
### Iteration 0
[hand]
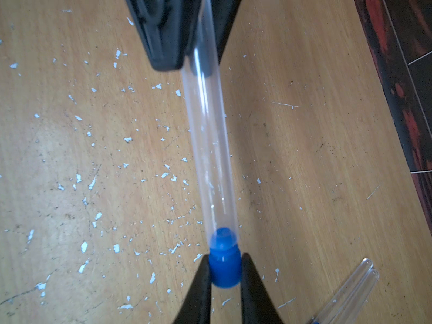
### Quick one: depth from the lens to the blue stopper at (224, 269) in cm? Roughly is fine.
It's roughly 8 centimeters from the lens.


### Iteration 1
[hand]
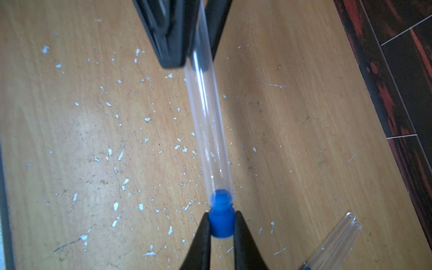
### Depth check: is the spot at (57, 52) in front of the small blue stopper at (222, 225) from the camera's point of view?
nope


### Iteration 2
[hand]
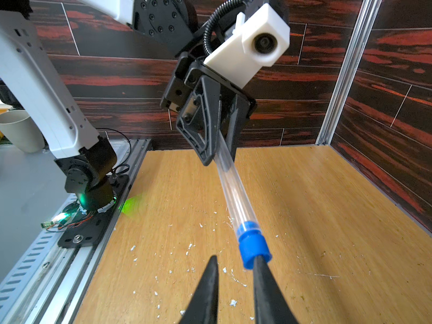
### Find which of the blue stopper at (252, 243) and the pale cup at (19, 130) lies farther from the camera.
The farther one is the pale cup.

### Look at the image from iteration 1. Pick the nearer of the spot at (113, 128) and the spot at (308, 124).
Looks like the spot at (113, 128).

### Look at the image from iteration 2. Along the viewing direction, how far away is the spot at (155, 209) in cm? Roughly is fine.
It's roughly 45 centimeters from the lens.

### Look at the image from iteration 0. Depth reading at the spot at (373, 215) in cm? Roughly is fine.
Roughly 33 centimeters.

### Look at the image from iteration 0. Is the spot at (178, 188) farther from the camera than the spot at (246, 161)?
nope

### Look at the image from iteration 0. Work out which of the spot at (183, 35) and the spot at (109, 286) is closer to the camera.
The closer one is the spot at (183, 35).

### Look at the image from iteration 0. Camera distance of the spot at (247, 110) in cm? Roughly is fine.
It's about 28 centimeters away.

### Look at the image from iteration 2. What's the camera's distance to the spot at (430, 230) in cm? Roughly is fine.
Estimated at 39 centimeters.

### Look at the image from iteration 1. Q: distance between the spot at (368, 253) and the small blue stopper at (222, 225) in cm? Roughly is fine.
They're about 40 centimeters apart.

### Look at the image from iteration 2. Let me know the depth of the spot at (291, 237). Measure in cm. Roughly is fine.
Depth: 38 centimeters.

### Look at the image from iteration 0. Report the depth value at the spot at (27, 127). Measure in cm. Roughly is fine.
19 centimeters or so.

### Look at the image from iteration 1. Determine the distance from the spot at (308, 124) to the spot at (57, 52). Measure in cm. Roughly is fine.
43 centimeters

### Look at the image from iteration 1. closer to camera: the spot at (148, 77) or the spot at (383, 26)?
The closer one is the spot at (148, 77).

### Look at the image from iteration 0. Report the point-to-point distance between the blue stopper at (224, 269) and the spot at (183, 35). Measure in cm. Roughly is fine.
Straight line: 9 centimeters.

